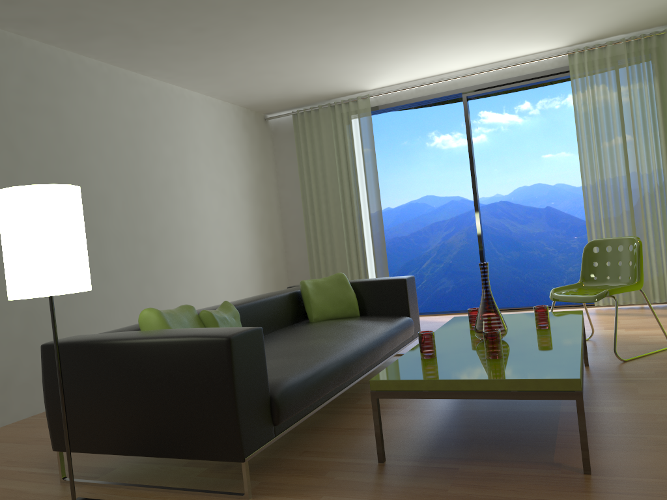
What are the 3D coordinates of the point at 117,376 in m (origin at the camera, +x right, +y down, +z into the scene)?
(-0.89, 0.52, 2.37)

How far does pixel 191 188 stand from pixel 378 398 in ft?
12.7

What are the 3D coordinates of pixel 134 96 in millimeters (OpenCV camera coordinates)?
(-1751, -1355, 5082)

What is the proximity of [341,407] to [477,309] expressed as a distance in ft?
3.12

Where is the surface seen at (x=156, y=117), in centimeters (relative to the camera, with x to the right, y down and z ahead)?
(-163, -122, 531)

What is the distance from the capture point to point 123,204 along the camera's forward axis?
483 centimetres

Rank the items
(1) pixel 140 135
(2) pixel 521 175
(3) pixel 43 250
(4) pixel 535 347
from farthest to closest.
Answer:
1. (2) pixel 521 175
2. (1) pixel 140 135
3. (4) pixel 535 347
4. (3) pixel 43 250

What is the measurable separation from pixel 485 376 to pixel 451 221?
34.4 feet

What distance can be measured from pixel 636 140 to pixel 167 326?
493 centimetres

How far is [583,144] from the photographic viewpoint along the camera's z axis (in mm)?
5775

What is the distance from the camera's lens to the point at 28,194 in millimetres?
2021

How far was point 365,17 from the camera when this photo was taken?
14.6ft

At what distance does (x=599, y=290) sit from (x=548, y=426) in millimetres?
1760

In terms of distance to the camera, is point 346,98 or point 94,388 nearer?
point 94,388

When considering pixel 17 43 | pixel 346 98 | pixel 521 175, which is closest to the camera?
pixel 17 43

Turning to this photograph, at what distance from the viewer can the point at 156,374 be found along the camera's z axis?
2.29m

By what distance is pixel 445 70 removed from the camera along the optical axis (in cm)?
613

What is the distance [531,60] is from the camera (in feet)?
19.4

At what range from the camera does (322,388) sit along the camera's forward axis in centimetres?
274

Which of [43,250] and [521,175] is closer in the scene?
[43,250]

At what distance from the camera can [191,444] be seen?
88.5 inches

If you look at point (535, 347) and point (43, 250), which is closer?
point (43, 250)

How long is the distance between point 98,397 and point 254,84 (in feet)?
13.6
